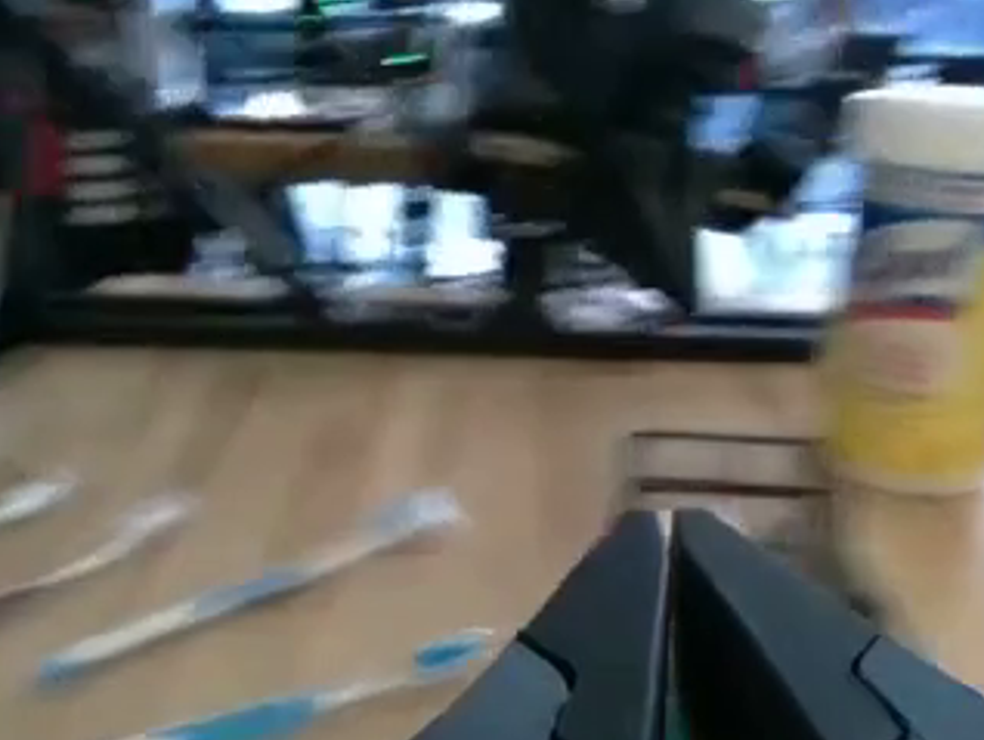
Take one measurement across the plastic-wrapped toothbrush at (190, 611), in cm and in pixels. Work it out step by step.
True span ≈ 20.4 cm
Endpoints: (38, 676), (454, 500)
Span in pixels = √((454 − 38)² + (676 − 500)²) = 452 px
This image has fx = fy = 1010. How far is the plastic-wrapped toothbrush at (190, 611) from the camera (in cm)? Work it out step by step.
Depth = focal length × true span / span in pixels = 1010 × 20.4 / 452 = 45.6 cm
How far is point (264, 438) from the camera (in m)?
0.584
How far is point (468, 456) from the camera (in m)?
0.576
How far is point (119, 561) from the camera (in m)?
0.454
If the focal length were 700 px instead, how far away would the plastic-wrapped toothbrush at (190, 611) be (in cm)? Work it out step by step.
Depth = focal length × true span / span in pixels = 700 × 20.4 / 452 = 31.6 cm
